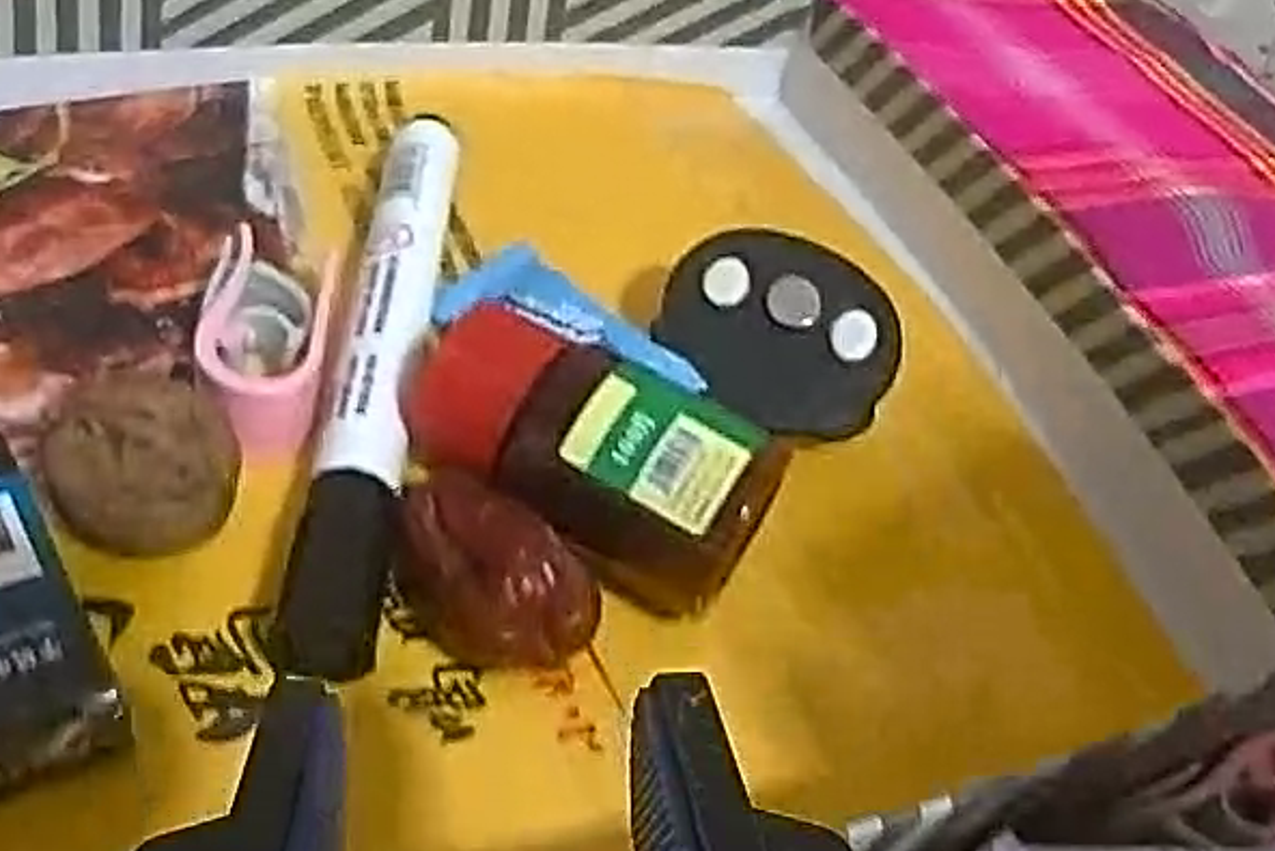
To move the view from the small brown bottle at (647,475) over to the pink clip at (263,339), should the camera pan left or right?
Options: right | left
left

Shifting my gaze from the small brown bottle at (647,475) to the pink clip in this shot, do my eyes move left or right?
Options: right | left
left

